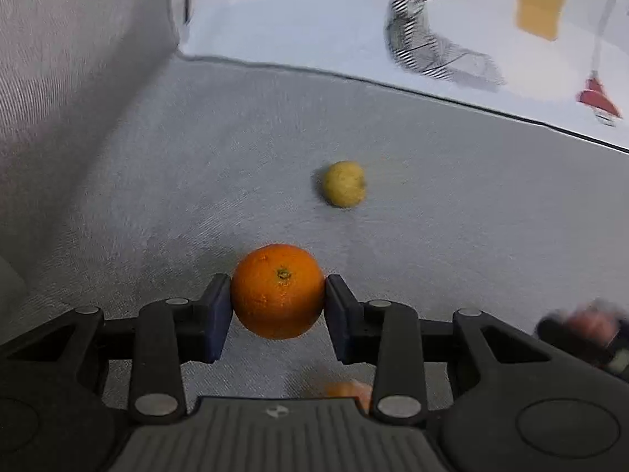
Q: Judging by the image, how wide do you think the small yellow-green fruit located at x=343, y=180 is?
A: 26mm
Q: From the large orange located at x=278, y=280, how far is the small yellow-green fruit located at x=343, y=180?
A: 113mm
